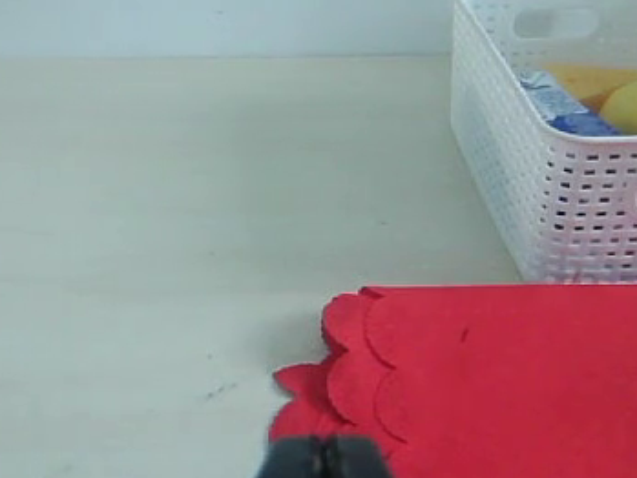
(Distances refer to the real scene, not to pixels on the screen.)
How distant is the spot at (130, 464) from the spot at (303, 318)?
110 millimeters
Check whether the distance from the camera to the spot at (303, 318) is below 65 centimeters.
yep
